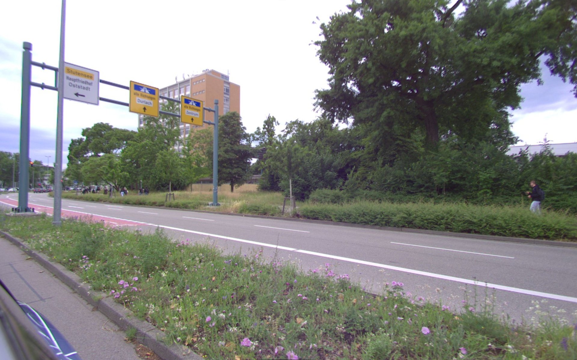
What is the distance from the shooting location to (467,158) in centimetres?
1712

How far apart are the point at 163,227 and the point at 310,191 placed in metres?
17.1

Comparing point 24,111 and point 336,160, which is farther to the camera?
point 336,160

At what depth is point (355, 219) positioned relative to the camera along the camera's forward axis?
13.0 metres

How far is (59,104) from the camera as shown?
9.85 meters

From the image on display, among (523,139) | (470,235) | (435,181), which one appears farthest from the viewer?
(523,139)

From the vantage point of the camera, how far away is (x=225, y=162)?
132 feet

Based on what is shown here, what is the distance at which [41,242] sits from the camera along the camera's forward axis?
6907mm

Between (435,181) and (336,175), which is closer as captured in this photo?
(435,181)

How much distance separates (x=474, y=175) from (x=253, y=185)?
3688 cm

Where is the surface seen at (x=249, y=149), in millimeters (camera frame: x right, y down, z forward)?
(-4440, -3642, 38403)

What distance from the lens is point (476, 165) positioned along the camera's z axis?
17343 millimetres

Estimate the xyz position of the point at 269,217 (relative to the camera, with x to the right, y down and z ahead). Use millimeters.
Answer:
(-827, 2051, 16529)

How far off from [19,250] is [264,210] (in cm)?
1145

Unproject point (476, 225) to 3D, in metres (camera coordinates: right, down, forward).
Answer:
(6.57, 1.55, 10.22)

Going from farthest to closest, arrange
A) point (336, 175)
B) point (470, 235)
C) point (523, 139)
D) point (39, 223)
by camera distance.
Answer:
1. point (523, 139)
2. point (336, 175)
3. point (39, 223)
4. point (470, 235)

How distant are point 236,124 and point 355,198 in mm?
22132

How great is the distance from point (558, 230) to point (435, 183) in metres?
9.10

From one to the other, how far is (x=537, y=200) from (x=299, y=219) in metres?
10.4

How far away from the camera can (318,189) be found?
24894 millimetres

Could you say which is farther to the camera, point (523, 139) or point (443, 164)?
point (523, 139)

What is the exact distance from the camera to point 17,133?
13.0 meters

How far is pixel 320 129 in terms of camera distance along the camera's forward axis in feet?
132
